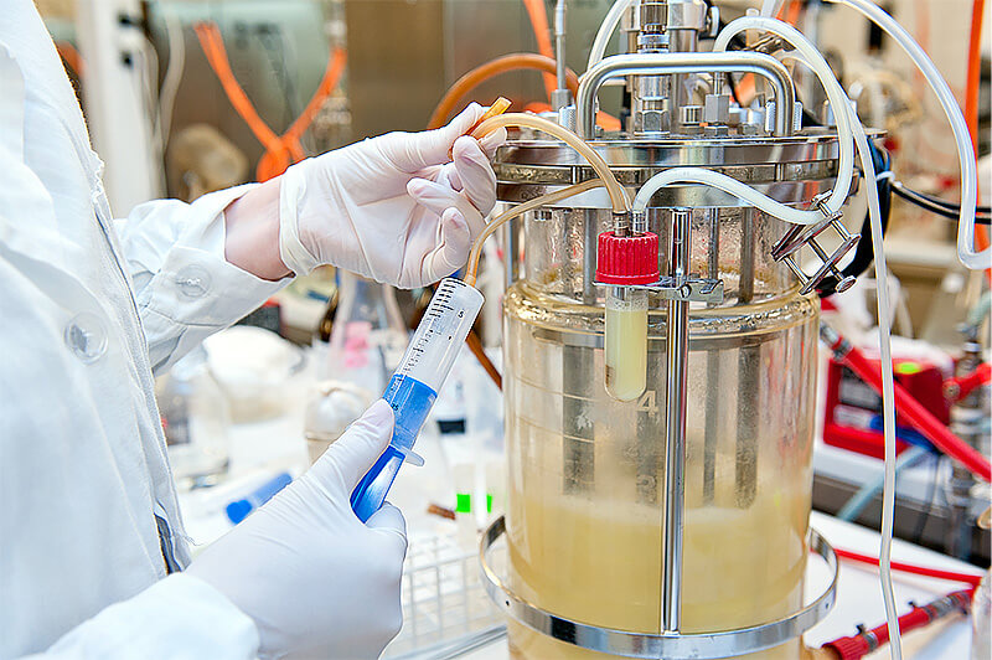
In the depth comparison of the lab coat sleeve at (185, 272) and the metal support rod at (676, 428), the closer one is the metal support rod.
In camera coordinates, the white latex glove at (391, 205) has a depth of 90.1 cm.
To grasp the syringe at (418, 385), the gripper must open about 2.8 cm.
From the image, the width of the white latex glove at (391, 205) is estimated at 10.4 cm.
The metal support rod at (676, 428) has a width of 1.1 cm.
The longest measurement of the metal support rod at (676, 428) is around 24.1 cm.
